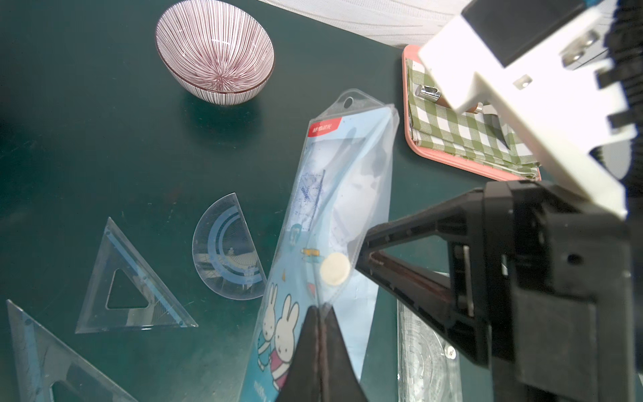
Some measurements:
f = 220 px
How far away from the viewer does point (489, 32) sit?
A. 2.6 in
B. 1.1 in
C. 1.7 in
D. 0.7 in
A.

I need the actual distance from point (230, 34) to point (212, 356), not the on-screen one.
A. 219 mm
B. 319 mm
B.

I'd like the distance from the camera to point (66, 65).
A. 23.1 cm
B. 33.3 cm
A.

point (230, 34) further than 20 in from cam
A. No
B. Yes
A.

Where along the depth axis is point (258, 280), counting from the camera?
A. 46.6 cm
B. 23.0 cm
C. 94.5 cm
B.

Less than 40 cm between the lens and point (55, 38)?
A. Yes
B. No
A.

